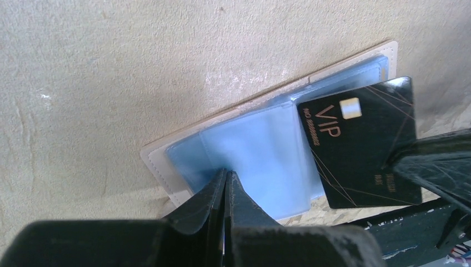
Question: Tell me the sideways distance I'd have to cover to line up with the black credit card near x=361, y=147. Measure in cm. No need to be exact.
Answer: right 8 centimeters

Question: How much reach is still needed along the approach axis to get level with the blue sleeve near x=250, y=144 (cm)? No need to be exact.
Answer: 1 centimeter

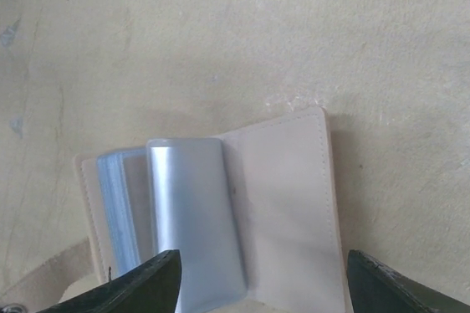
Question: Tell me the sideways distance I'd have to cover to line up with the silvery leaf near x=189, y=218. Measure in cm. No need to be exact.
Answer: left 4 centimeters

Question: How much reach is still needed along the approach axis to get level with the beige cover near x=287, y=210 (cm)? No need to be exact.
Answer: 4 centimeters

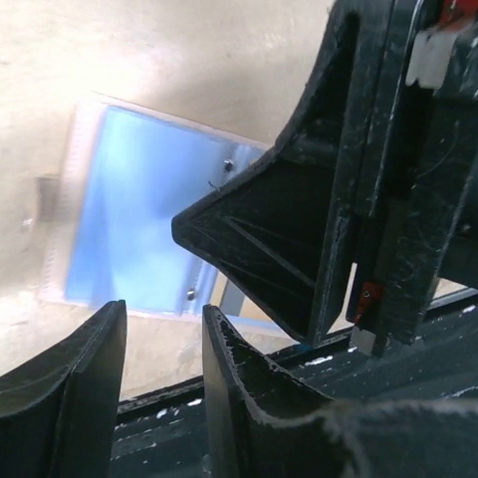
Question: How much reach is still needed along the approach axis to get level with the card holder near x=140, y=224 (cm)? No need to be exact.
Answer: 7 centimeters

